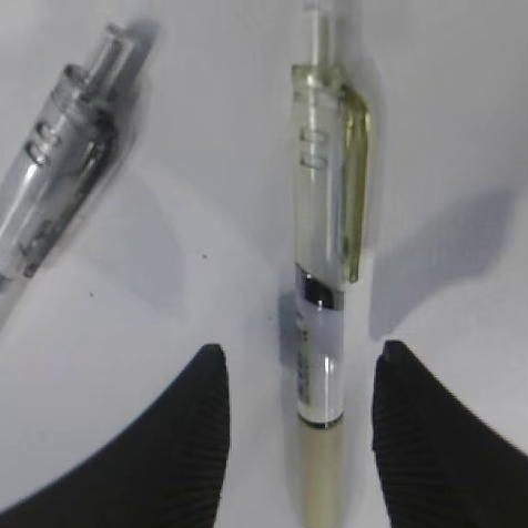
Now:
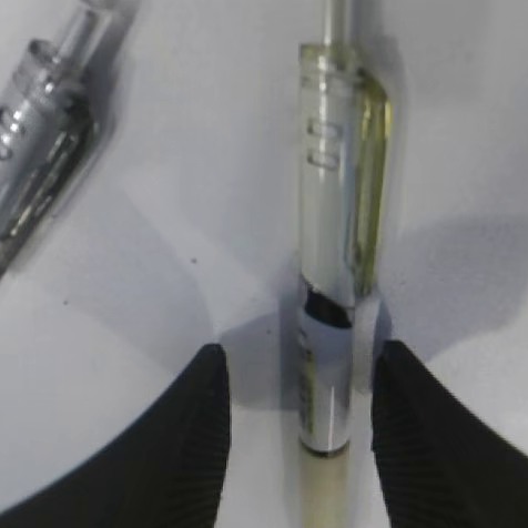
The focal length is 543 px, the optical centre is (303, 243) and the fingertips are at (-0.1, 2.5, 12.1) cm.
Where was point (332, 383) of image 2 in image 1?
[326, 358]
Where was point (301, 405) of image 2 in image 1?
[299, 381]
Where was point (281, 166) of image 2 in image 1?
[278, 170]
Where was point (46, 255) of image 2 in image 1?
[74, 252]
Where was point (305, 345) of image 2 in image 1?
[301, 327]
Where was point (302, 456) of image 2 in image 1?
[301, 429]
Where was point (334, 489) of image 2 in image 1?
[331, 461]
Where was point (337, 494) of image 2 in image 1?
[334, 464]
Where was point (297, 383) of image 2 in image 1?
[296, 361]
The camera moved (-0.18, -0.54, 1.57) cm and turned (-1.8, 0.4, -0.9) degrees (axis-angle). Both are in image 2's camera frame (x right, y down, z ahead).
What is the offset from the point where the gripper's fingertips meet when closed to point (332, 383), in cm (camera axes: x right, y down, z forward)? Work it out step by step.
Match in image 1: (326, 358)
Lens distortion: small
Without the rotation = (326, 358) rotated by (1.8, -0.4, 0.9) degrees = (320, 341)
Disparity in y = 341 - 383 = -42 px
Pixels from centre = 341 - 243 = 98 px
Depth = (focal length * move down - pixels from centre * move ahead) / disparity = (543 * (-0.54) - 98 * 1.57) / (-42) = (-293.22 - 153.86) / (-42) = -447.08 / (-42) = 10.6 cm
Right of the camera = (x - centre x) * depth / focal length = (332 - 303) * 10.6 / 543 = 0.6 cm
Down from the camera = (y - centre y) * depth / focal length = (383 - 243) * 10.6 / 543 = 2.7 cm
From the fingertips = (right, down, depth) - fingertips = (0.6, 2.7, 10.6) - (-0.1, 2.5, 12.1) = (0.7, 0.2, -1.5) cm
Between the fingers? yes
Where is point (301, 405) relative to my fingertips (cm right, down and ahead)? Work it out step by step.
Match in image 1: (299, 381)
Lens distortion: small
Without the rotation = (299, 381) rotated by (1.8, -0.4, 0.9) degrees = (293, 363)
Disparity in y = 363 - 405 = -42 px
Pixels from centre = 363 - 243 = 120 px
Depth = (focal length * move down - pixels from centre * move ahead) / disparity = (543 * (-0.54) - 120 * 1.57) / (-42) = (-293.22 - 188.4) / (-42) = -481.62 / (-42) = 11.5 cm
Right of the camera = (x - centre x) * depth / focal length = (301 - 303) * 11.5 / 543 = 0.0 cm
Down from the camera = (y - centre y) * depth / focal length = (405 - 243) * 11.5 / 543 = 3.4 cm
From the fingertips = (right, down, depth) - fingertips = (0.0, 3.4, 11.5) - (-0.1, 2.5, 12.1) = (0.1, 0.9, -0.6) cm
Between the fingers? yes
